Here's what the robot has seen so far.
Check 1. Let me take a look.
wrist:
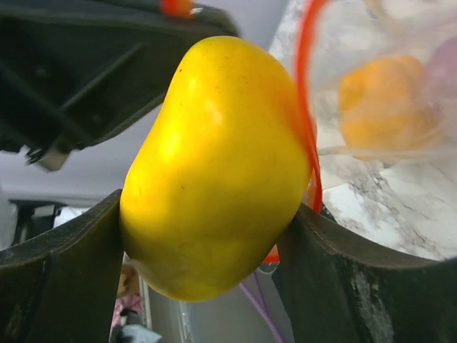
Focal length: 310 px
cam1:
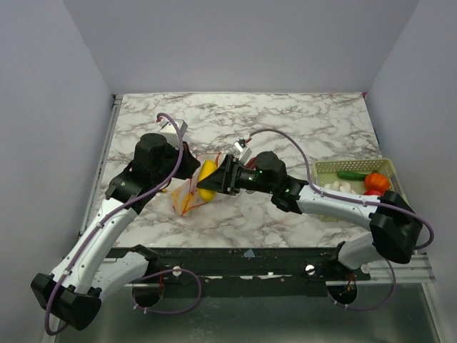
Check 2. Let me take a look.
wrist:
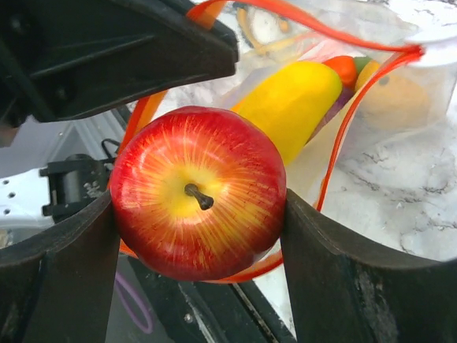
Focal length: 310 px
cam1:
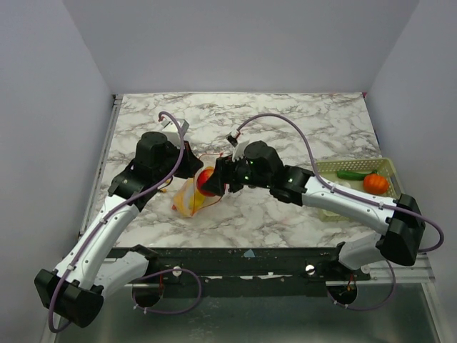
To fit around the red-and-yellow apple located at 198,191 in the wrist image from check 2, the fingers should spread 2.6 inches.
